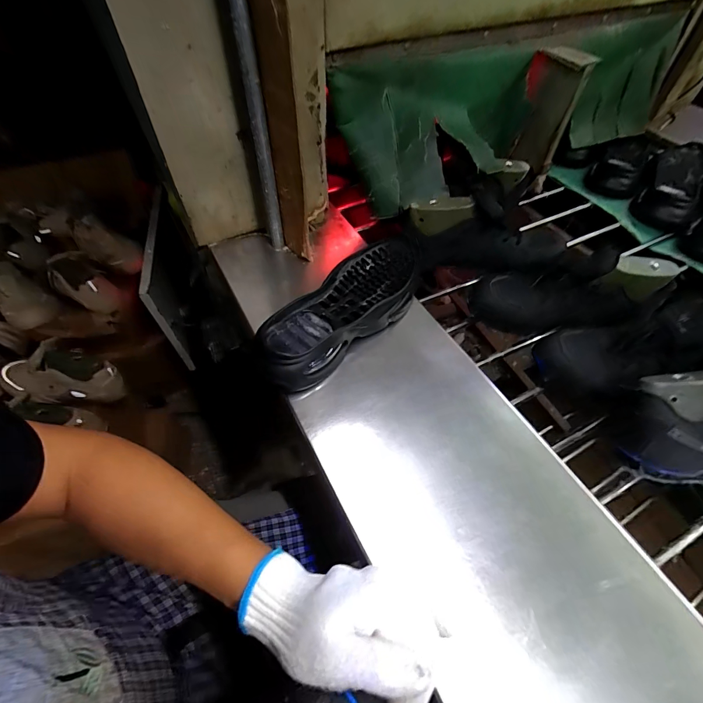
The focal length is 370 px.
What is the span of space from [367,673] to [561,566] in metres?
0.22

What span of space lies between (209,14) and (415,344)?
424 millimetres

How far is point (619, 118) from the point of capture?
882 mm

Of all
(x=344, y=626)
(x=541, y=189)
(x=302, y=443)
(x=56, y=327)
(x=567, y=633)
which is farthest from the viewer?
(x=302, y=443)

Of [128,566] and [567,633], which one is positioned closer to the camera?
[567,633]

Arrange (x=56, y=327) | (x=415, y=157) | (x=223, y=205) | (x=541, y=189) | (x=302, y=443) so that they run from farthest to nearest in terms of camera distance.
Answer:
1. (x=302, y=443)
2. (x=56, y=327)
3. (x=541, y=189)
4. (x=415, y=157)
5. (x=223, y=205)

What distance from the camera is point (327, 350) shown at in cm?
45.2

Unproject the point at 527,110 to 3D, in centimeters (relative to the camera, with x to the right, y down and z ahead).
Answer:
(32.1, -44.0, 67.9)

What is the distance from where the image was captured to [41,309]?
83.6 centimetres

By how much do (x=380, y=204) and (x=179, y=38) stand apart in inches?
13.21

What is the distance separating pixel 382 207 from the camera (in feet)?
2.07

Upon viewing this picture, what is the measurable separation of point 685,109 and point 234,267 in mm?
1218

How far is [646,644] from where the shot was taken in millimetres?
314

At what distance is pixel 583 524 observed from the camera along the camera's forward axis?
0.37 meters

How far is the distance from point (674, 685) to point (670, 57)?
3.703 feet

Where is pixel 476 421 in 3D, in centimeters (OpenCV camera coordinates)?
(14.8, 8.3, 44.2)

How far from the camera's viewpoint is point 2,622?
0.797 feet

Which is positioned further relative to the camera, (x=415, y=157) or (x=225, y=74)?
(x=415, y=157)

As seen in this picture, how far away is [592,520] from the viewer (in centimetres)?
37.0

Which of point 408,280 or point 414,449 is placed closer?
point 414,449

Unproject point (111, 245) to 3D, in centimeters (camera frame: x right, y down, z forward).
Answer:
(-59.0, -26.0, 91.7)

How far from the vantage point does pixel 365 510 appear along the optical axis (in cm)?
37.7

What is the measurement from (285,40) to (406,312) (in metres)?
0.33
